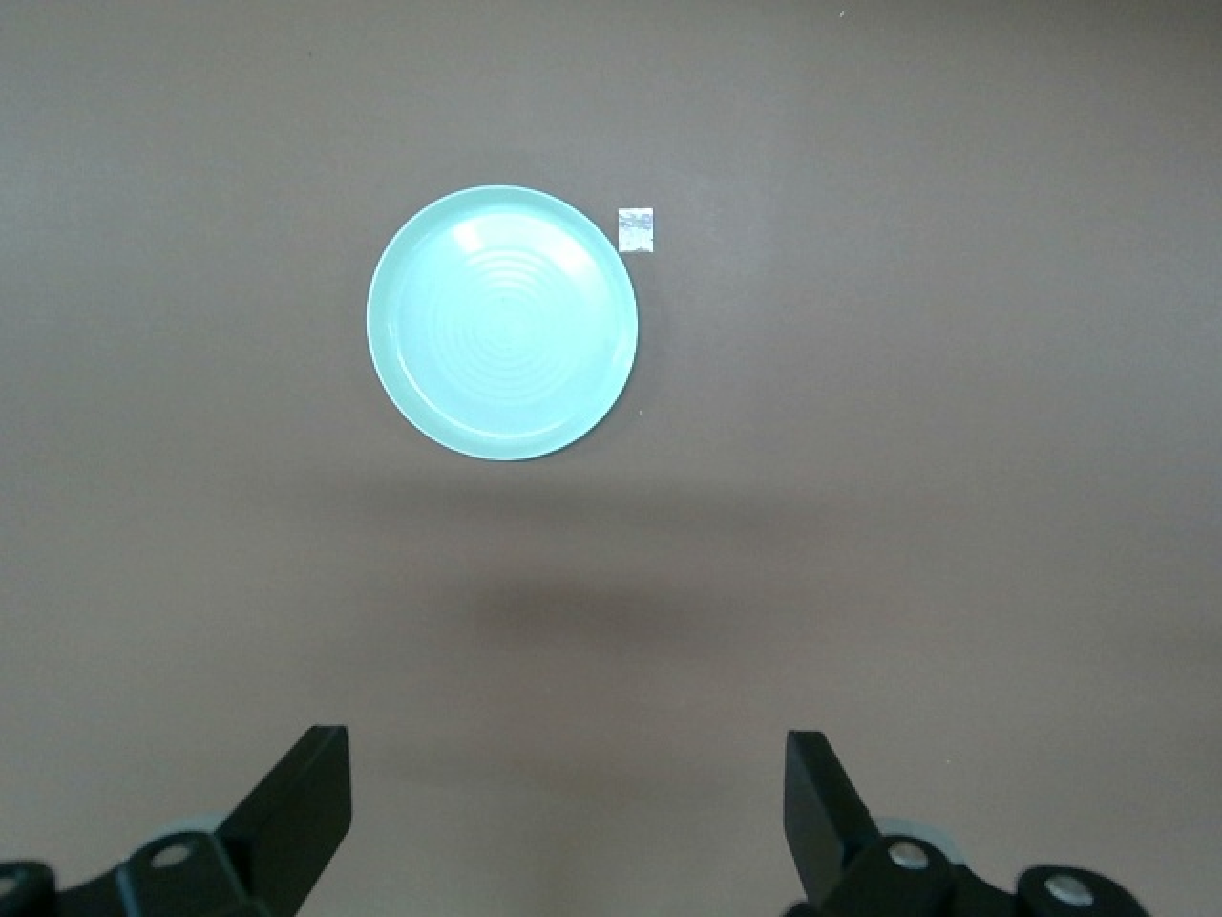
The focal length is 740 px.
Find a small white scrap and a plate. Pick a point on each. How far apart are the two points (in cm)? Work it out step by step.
Small white scrap: at (634, 218), depth ≈ 50.6 cm
Plate: at (503, 300), depth ≈ 51.2 cm
Offset in the image plane ≈ 10.6 cm
Depth offset = 51.2 − 50.6 = 0.6 cm
Straight-line distance = √(offset in the image plane² + depth offset²) = √(10.6² + 0.6²) = 10.6 cm
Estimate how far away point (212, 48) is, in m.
0.485
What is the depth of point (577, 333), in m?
0.516
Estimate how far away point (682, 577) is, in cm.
55.0
